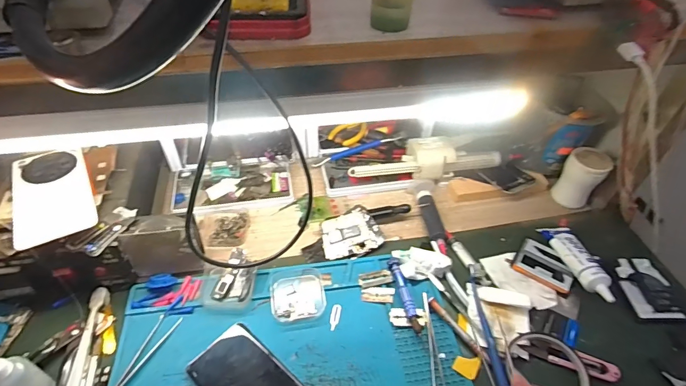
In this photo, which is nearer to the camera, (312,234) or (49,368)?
(49,368)

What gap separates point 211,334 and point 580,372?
0.408 m

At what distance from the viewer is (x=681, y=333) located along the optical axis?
474 millimetres

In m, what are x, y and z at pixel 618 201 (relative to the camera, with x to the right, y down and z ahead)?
(0.409, 0.013, 0.586)

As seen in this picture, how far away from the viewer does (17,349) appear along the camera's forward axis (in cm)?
43.7

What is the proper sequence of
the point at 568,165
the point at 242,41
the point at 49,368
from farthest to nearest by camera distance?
the point at 568,165 → the point at 49,368 → the point at 242,41

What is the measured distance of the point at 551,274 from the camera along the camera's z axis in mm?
519

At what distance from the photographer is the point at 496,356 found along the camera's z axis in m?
0.429

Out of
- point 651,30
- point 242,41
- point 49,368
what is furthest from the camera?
point 49,368

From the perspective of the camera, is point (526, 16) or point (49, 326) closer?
point (526, 16)

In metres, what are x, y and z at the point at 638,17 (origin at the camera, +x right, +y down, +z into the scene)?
(0.268, -0.159, 0.358)

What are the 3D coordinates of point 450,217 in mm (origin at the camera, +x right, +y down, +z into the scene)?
(163, 37, 597)

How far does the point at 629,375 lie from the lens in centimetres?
45.1

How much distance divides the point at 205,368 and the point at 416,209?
1.159 ft

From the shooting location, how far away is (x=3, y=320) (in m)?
0.455

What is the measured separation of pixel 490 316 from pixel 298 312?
0.752ft

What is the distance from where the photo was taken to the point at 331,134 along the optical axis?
679 millimetres

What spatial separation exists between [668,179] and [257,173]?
1.191 meters

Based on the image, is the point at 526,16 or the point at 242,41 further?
the point at 526,16

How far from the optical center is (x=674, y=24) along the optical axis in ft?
1.158

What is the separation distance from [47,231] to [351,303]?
34.3cm

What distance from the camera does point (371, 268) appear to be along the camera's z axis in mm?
520

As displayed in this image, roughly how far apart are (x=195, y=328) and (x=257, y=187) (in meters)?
0.237
